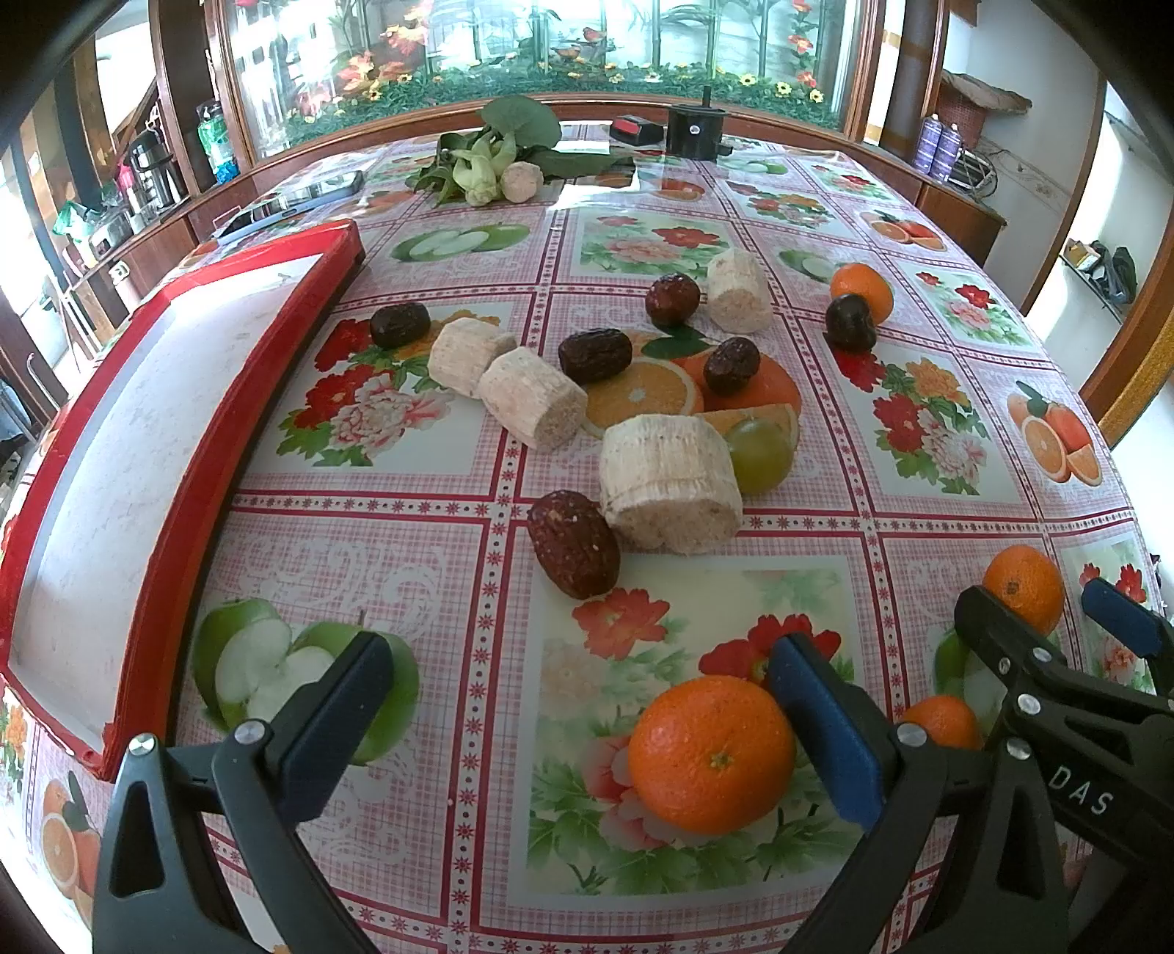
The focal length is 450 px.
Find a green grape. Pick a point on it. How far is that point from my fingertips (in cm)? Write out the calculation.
Where the fingertips would meet: pixel (579, 623), depth ≈ 13.1 cm
Green grape: pixel (760, 452), depth ≈ 12.3 cm
Forward = object depth - fingertip depth = 12.3 - 13.1 = -0.8 cm
Right of the fingertips ≈ 5.2 cm
Down from the fingertips ≈ -5.0 cm
Distance = √(forward² + right² + down²) = √((-0.8)² + 5.2² + (-5.0)²) = 7.3 cm
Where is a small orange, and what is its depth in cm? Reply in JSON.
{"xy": [853, 279], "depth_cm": 17.1}
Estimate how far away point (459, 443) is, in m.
0.147
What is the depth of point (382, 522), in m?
0.131
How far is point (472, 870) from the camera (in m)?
0.079
